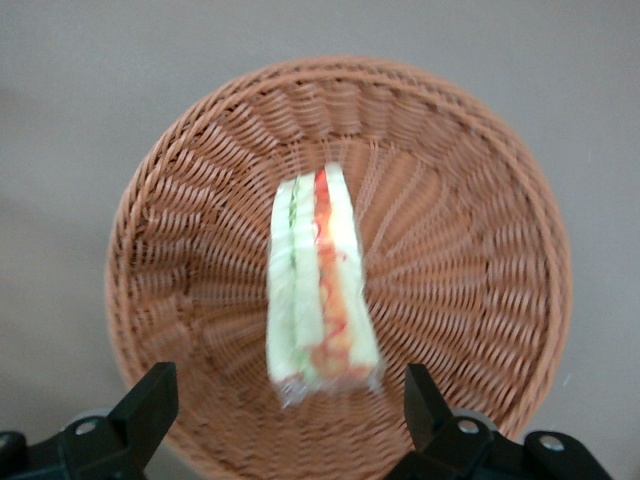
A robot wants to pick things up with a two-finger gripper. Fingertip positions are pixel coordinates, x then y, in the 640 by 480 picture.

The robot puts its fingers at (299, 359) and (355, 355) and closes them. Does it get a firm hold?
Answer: No

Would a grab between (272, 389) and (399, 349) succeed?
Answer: Yes

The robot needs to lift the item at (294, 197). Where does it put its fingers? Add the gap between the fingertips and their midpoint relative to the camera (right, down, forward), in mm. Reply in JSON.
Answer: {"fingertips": [[241, 335], [404, 321]], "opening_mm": 84, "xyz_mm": [0, 42, 197]}

